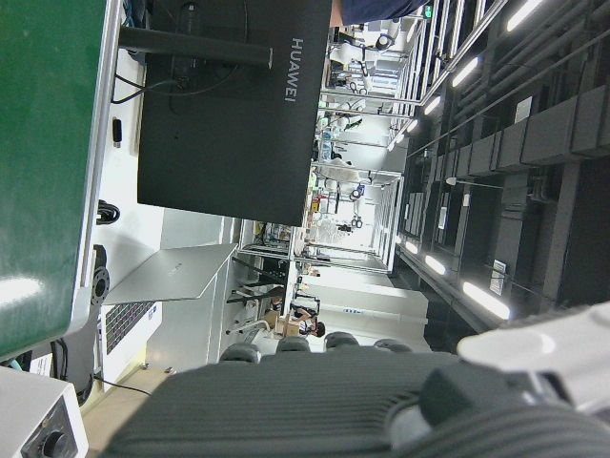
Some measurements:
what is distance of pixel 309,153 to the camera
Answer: around 792 millimeters
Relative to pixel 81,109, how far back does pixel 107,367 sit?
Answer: around 579 millimeters
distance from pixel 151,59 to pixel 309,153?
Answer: around 335 millimeters
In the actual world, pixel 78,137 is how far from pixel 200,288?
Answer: around 537 millimeters
